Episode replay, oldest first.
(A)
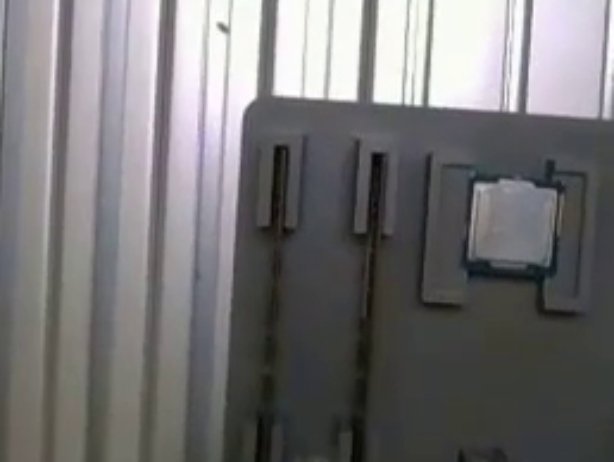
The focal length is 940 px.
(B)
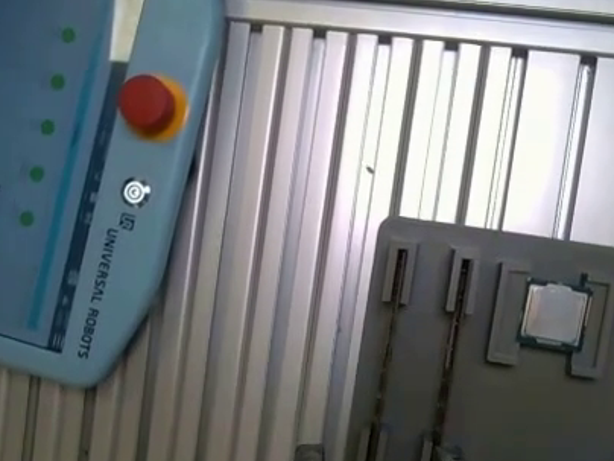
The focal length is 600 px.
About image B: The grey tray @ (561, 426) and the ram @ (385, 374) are 11 cm apart.
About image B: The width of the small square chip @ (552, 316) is 3 cm.
